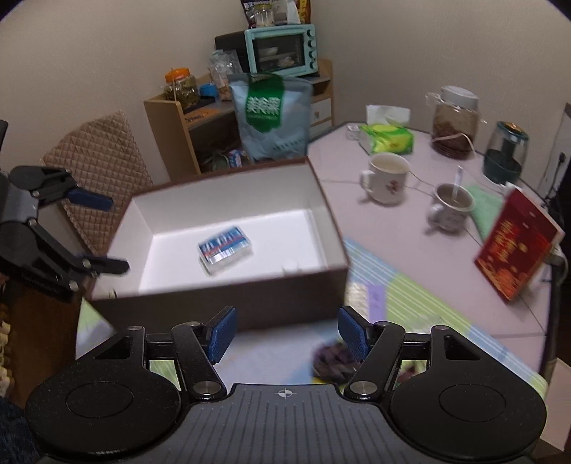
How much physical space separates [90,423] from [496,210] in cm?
65.9

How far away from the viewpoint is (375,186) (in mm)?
500

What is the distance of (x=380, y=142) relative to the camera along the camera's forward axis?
2.088ft

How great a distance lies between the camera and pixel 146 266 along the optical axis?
1.535ft

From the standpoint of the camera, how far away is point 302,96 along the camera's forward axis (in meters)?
0.377

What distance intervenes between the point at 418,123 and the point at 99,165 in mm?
1466

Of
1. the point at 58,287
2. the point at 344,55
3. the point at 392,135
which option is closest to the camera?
the point at 58,287

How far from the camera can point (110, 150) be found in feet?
2.990

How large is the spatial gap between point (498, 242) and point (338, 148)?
510mm

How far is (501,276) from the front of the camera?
330 mm

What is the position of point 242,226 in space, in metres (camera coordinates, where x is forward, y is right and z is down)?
(0.512, -0.082, -0.040)

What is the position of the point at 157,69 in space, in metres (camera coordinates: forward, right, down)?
(0.929, -0.586, -0.824)

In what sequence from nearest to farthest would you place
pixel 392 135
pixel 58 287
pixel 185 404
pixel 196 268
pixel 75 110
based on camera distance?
1. pixel 185 404
2. pixel 58 287
3. pixel 196 268
4. pixel 392 135
5. pixel 75 110

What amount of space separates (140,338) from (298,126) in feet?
1.393

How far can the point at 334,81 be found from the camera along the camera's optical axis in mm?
1258

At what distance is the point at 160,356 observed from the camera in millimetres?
83

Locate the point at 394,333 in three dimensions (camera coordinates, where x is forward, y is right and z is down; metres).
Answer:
(0.085, 0.039, 0.030)

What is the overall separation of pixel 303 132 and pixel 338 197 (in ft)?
0.578

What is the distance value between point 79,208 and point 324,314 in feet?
3.564

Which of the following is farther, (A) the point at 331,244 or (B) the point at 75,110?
(B) the point at 75,110

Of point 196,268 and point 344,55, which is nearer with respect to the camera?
point 196,268

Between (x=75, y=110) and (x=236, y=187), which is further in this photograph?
(x=75, y=110)

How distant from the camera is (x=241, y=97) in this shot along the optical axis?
44.1 cm
